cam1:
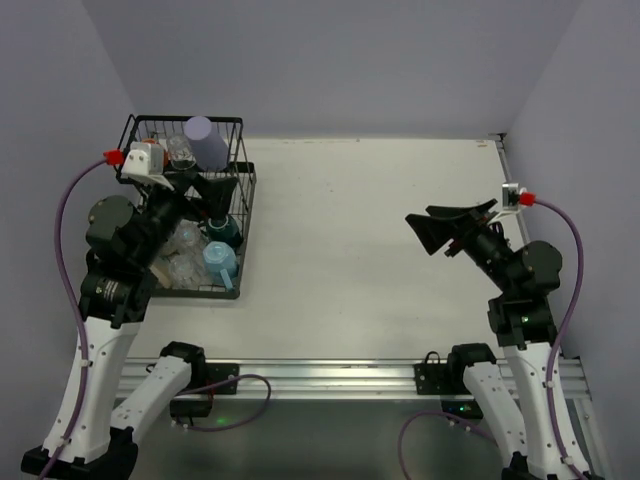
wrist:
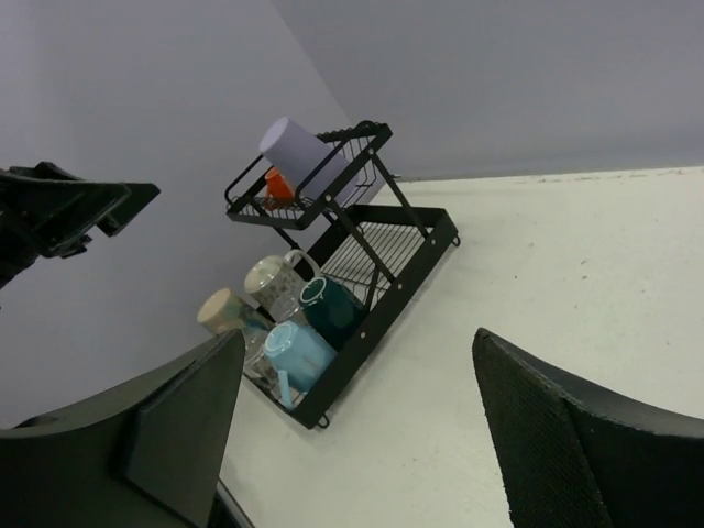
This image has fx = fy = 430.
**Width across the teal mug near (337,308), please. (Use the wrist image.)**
Approximately 3.8 inches.

